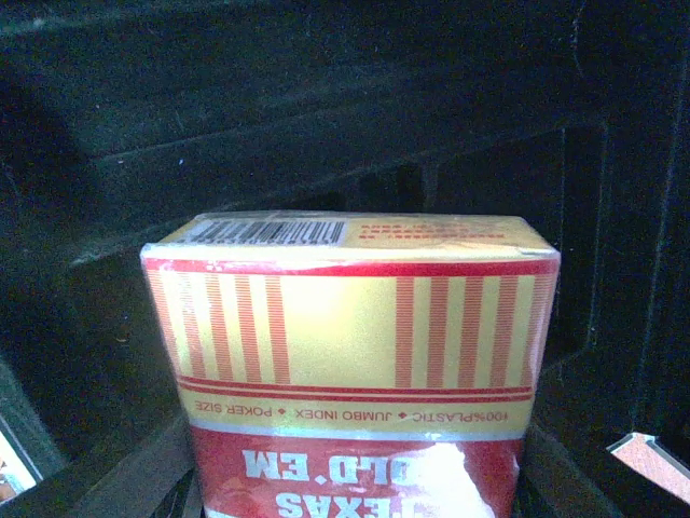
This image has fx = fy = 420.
For this photo, is the spot at pixel (674, 363) or the spot at pixel (237, 273) closer to the camera?

Going with the spot at pixel (237, 273).

The spot at pixel (287, 308) is how far from the camera? Answer in cm.

That's 6.4 centimeters.

what depth is the spot at pixel (147, 174) at
Answer in cm.

It's 9.6 centimeters away.

